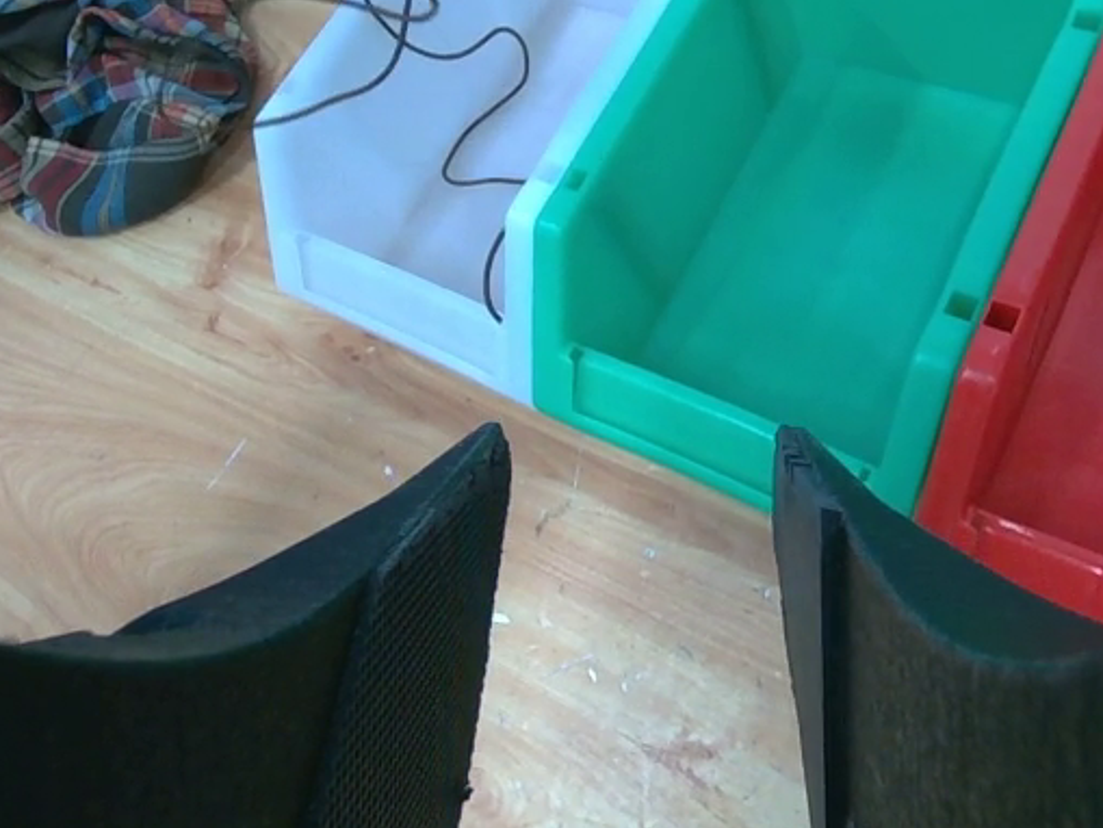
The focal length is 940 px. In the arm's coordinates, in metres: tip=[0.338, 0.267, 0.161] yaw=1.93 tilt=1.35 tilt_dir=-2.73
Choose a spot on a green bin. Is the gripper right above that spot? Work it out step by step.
Green bin: at (781, 215)
Going straight down, the gripper lands at: (789, 615)
Gap right in the picture ≈ 0.005 m
Gap up in the picture ≈ 0.137 m
Picture right, in the arm's axes = (cos(yaw), sin(yaw)) = (cos(1.93), sin(1.93)) = (-0.352, 0.936)
Picture up, in the arm's axes = (-sin(yaw), cos(yaw)) = (-0.936, -0.352)
Move = gap right * picture right + gap up * picture up = 0.005 * (-0.352, 0.936) + 0.137 * (-0.936, -0.352) = (-0.130, -0.044) m
New position = tip + move = (0.338, 0.267) + (-0.130, -0.044) = (0.208, 0.223) m
Distance to move = sqrt((-0.130)^2 + (-0.044)^2) = 0.137 m
Lined up (within 0.02 m)? 0.137 >= 0.02, so no
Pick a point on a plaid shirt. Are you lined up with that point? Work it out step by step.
Plaid shirt: at (16, 53)
Going straight down, the gripper lands at: (789, 615)
Gap right in the picture ≈ -0.333 m
Gap up in the picture ≈ 0.256 m
Picture right, in the arm's axes = (cos(yaw), sin(yaw)) = (cos(1.93), sin(1.93)) = (-0.352, 0.936)
Picture up, in the arm's axes = (-sin(yaw), cos(yaw)) = (-0.936, -0.352)
Move = gap right * picture right + gap up * picture up = -0.333 * (-0.352, 0.936) + 0.256 * (-0.936, -0.352) = (-0.122, -0.402) m
New position = tip + move = (0.338, 0.267) + (-0.122, -0.402) = (0.216, -0.135) m
Distance to move = sqrt((-0.122)^2 + (-0.402)^2) = 0.420 m
Lined up (within 0.02 m)? 0.420 >= 0.02, so no
